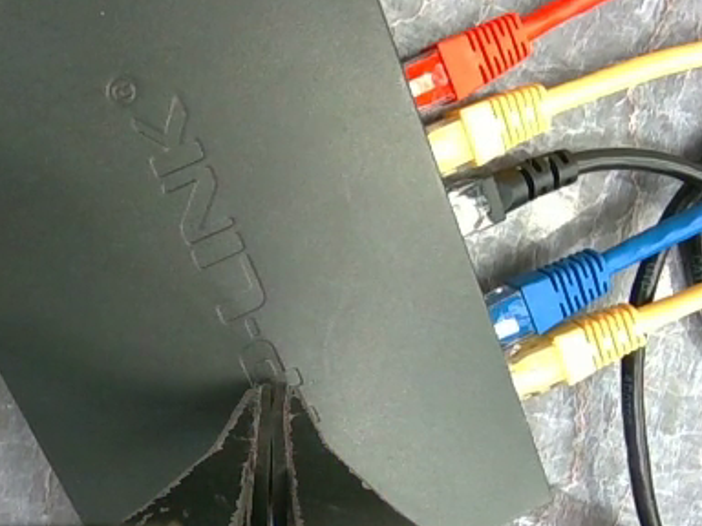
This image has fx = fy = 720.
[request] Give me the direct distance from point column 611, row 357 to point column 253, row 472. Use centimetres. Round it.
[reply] 11 cm
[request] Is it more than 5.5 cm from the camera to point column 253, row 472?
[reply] yes
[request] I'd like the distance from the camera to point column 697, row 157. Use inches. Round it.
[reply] 8 in
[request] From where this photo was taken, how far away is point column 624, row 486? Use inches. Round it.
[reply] 8 in
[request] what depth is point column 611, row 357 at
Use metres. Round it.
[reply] 0.18 m
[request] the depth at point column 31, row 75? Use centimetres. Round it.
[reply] 13 cm
